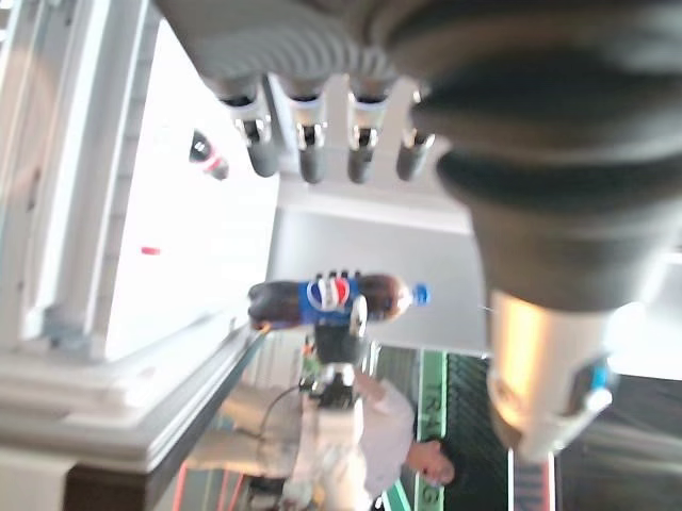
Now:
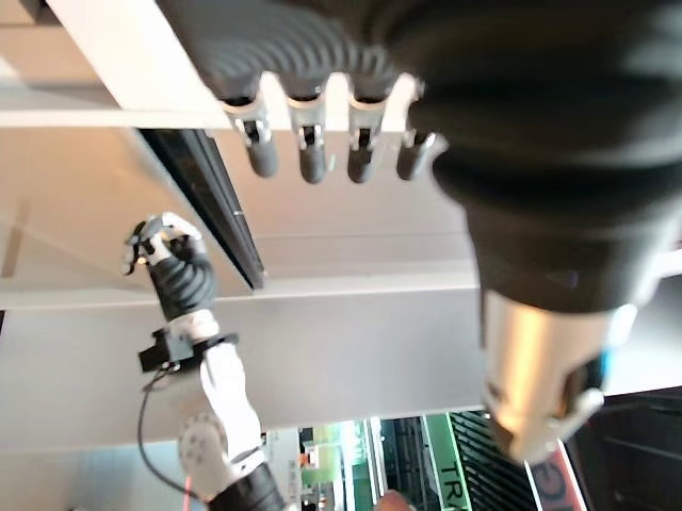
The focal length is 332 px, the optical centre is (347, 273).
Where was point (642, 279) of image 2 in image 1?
on the gripper
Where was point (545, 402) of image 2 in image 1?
on the gripper
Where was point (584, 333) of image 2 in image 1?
on the gripper
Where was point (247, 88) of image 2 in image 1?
on the gripper
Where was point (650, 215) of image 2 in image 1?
on the gripper
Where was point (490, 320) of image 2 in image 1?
on the gripper
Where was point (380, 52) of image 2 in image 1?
on the gripper
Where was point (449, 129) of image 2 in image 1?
on the gripper
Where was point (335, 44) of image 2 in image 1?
on the gripper
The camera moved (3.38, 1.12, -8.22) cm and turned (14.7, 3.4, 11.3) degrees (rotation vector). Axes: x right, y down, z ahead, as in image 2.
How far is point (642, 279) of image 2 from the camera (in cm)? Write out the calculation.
In image 1: it moves with the camera, so can't triangulate
Depth by eye ≈ 6.2 cm
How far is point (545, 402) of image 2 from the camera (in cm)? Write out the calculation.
In image 1: it moves with the camera, so can't triangulate
Depth by eye ≈ 8.7 cm
